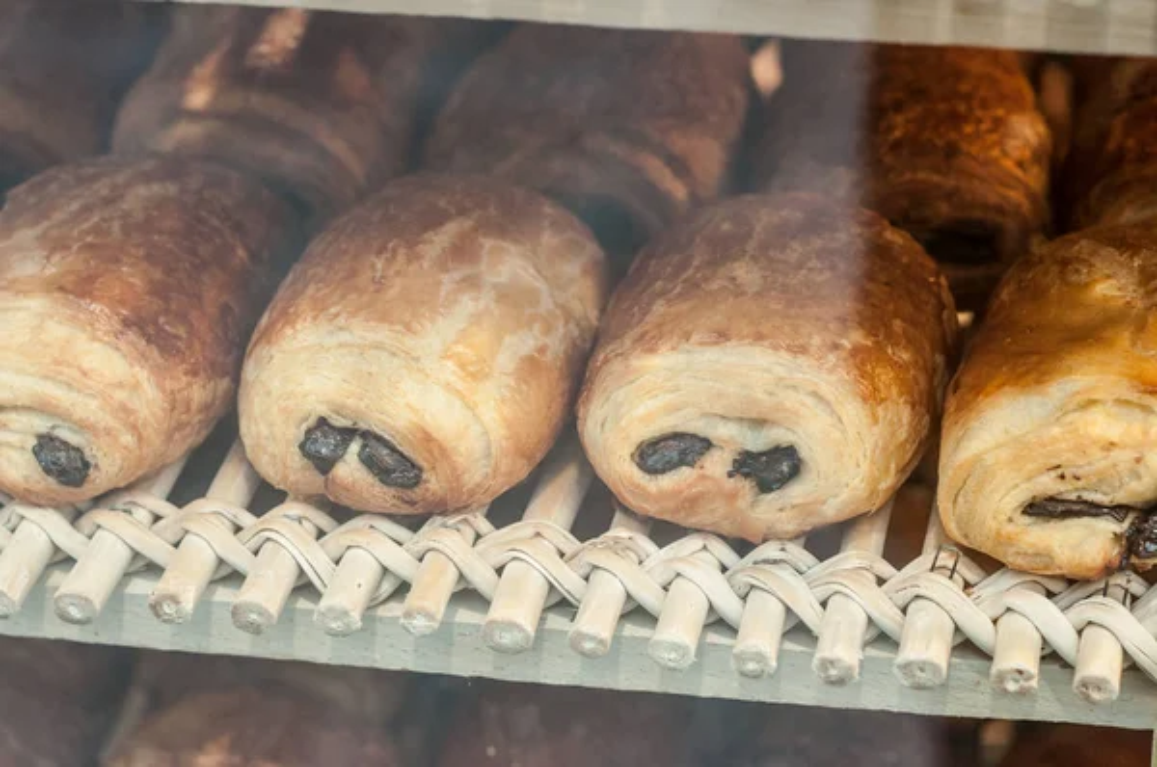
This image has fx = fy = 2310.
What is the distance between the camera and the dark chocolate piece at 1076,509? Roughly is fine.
480 millimetres
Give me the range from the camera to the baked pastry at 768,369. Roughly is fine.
490 millimetres
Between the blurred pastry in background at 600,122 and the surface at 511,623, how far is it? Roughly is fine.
175 millimetres
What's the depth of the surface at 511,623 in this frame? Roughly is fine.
479 millimetres
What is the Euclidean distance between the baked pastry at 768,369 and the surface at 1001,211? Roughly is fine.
122 millimetres
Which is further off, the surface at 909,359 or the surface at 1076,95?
the surface at 1076,95
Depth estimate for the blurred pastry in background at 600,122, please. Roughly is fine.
606 millimetres
